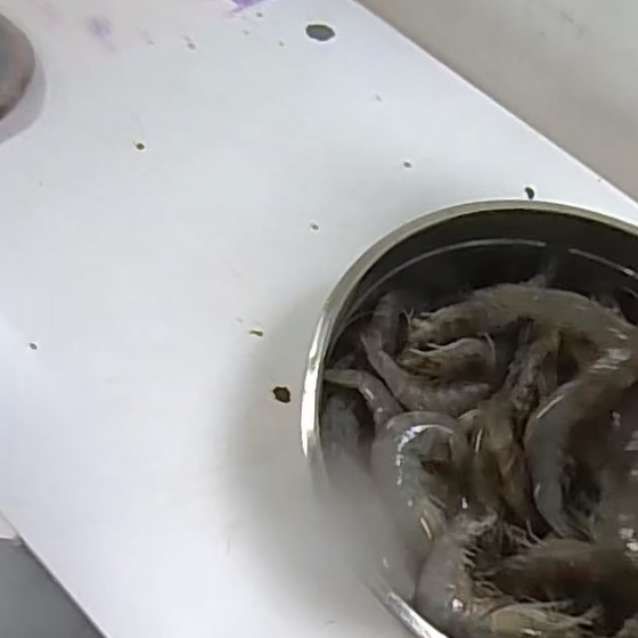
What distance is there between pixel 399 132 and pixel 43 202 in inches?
14.11

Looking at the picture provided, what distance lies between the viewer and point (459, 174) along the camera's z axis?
74.7 cm

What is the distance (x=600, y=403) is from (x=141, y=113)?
20.65 inches

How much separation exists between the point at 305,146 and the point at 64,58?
27.2cm

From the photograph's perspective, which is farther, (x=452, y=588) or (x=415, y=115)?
(x=415, y=115)

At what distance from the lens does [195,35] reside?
828 mm

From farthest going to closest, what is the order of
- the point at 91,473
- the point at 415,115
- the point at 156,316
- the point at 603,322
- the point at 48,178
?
the point at 415,115 > the point at 48,178 > the point at 156,316 > the point at 91,473 > the point at 603,322

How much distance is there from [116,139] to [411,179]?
0.29 metres

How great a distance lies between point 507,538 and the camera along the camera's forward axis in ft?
1.35

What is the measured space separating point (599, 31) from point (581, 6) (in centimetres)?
3.3

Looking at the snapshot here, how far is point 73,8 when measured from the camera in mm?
831

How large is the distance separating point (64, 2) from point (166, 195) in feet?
1.06

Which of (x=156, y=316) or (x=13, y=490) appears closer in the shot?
(x=13, y=490)

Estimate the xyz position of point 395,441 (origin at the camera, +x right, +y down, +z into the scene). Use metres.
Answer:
(0.046, 0.075, 0.427)

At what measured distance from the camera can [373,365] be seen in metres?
0.46

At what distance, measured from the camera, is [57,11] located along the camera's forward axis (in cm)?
82.1

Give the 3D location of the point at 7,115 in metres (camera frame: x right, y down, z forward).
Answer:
(-0.303, -0.195, 0.719)

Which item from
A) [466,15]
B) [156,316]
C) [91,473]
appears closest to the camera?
[91,473]

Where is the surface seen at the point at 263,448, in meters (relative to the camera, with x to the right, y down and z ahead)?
(-0.043, 0.101, 0.545)

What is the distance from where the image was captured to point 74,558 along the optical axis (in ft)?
1.58

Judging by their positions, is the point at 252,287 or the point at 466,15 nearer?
the point at 252,287

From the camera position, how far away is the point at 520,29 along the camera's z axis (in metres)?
0.87

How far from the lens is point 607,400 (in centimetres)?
42.1
